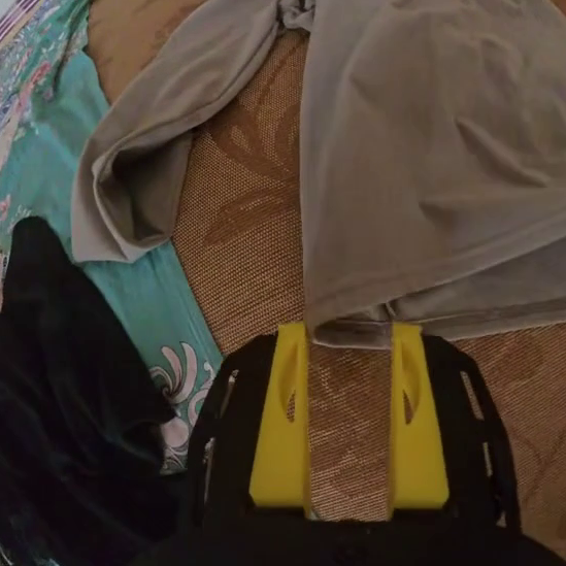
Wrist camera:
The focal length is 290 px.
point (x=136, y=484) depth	210 millimeters
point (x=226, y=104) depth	236 millimeters
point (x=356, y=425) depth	176 millimeters
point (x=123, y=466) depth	213 millimeters
